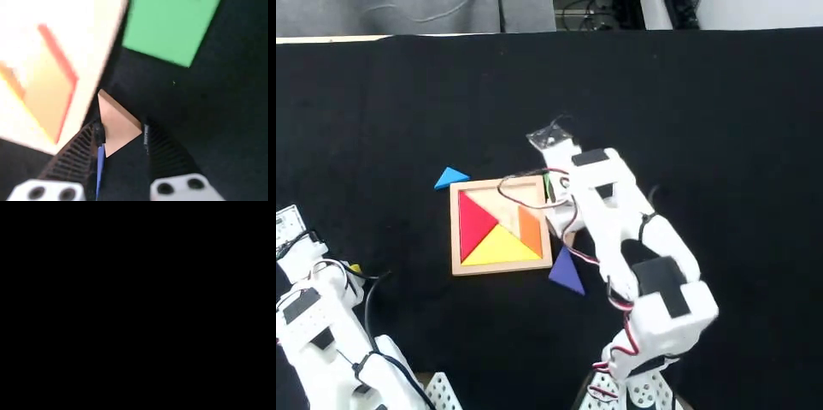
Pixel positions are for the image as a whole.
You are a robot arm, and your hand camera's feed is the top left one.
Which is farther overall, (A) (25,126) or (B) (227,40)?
(A) (25,126)

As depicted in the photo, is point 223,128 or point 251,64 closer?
point 251,64

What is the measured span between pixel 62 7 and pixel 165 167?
0.298 feet

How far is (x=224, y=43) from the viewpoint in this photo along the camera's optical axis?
0.353 ft

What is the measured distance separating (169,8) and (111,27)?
0.098 ft

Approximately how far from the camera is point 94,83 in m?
0.11

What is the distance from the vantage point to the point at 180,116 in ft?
0.43

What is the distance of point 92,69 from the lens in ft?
0.36

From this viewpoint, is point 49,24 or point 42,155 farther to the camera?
point 42,155

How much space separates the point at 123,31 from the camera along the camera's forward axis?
0.11 m

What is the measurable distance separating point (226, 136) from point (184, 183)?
77 mm

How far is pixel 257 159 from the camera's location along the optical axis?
0.479 feet

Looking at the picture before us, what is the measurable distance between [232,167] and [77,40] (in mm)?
146

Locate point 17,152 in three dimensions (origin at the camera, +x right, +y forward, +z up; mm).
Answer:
(-92, 155, -44)

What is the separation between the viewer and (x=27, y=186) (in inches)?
2.93

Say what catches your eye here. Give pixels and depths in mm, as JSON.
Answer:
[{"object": "small tan triangle", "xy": [118, 124], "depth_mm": 124}]

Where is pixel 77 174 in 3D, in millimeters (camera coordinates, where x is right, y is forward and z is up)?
(-23, 83, -33)

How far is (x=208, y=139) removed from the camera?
13.9 cm
